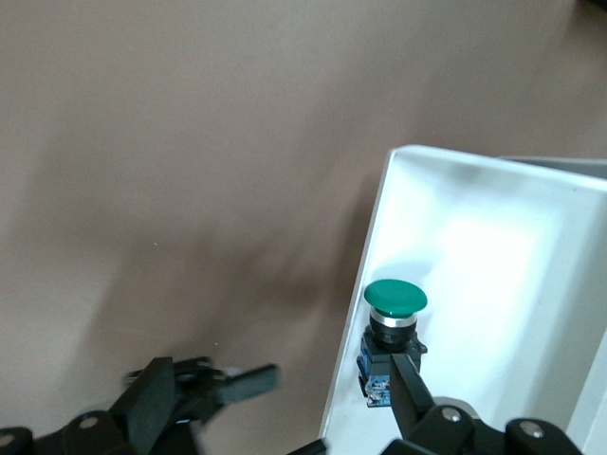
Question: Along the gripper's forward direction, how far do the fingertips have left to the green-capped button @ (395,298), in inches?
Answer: 2.4 in

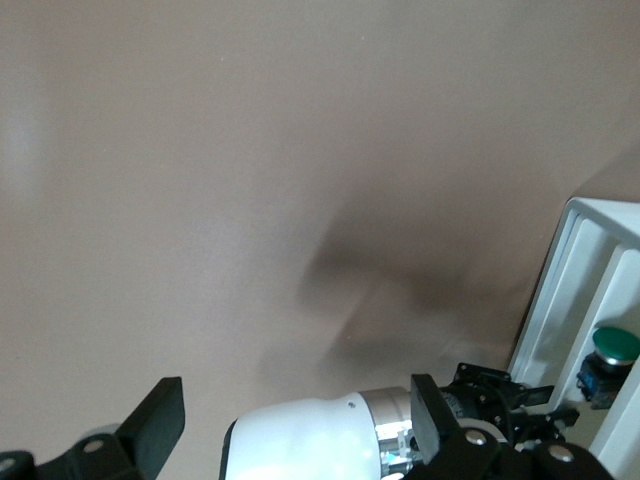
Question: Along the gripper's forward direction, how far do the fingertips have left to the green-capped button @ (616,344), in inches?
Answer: 6.4 in

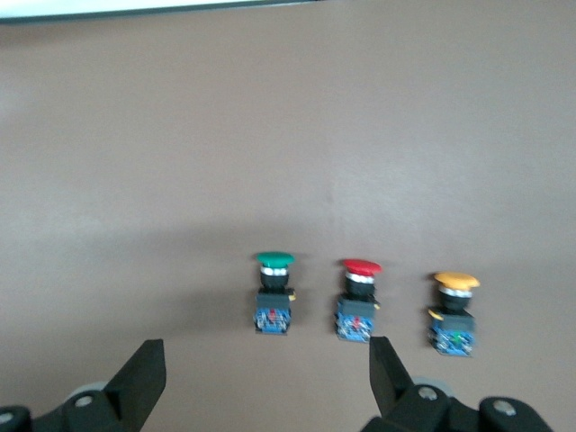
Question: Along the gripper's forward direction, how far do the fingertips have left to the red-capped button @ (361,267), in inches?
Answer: 6.8 in

